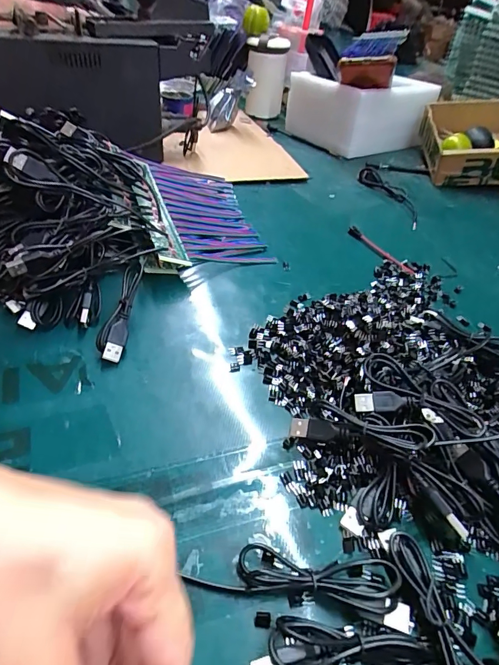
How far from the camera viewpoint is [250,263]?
0.415 m

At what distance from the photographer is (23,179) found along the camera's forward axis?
1.036 feet

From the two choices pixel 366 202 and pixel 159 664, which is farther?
pixel 366 202

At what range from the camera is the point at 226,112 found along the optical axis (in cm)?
67.3

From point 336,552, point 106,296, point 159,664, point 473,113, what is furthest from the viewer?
point 473,113

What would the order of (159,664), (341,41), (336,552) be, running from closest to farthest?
(159,664) → (336,552) → (341,41)

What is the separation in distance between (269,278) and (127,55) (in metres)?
0.317

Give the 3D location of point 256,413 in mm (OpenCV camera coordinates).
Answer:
(5, 57, 288)

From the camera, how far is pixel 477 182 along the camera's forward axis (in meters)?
0.592

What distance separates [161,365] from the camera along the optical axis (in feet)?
1.029

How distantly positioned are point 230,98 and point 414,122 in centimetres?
30.1

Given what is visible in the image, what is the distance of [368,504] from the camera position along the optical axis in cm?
23.9

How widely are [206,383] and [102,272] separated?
132mm

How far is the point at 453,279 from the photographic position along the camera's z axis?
1.399 feet

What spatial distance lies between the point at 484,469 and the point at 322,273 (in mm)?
232

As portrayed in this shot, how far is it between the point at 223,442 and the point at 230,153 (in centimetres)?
48.9

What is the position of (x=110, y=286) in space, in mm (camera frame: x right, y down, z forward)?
(-124, -41, 367)

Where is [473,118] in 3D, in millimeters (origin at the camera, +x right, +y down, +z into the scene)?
(353, -337, 650)

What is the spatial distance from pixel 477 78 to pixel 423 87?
187mm

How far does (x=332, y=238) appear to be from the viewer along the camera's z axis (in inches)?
18.58

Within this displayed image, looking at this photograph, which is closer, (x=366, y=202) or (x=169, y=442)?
(x=169, y=442)

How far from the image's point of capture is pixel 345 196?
0.568m

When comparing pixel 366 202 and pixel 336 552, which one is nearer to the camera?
pixel 336 552
